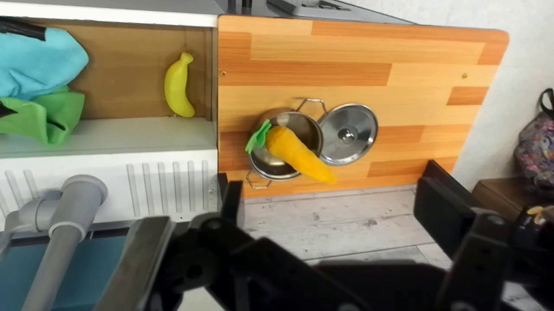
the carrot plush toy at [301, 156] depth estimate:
0.41 meters.
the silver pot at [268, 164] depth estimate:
0.43 meters.
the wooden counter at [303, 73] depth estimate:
0.40 meters.
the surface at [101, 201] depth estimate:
0.41 meters.
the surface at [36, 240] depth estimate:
0.39 meters.
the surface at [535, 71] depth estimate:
1.15 meters.
